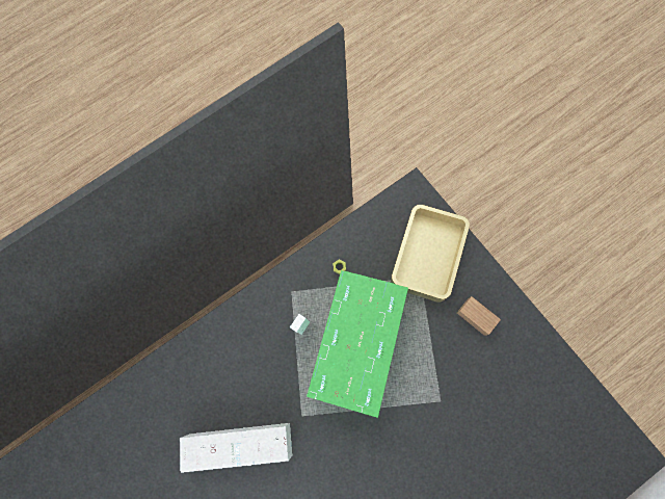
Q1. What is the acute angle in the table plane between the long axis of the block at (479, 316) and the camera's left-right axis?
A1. 41 degrees

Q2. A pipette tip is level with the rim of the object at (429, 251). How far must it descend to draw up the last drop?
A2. 4 cm

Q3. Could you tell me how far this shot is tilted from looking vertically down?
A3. 15 degrees

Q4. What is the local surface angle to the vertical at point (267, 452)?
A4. 90 degrees

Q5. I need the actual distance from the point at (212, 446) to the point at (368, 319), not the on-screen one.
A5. 37 cm

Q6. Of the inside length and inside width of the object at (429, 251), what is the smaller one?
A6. 10 cm

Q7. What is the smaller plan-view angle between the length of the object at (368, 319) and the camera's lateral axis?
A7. 75 degrees

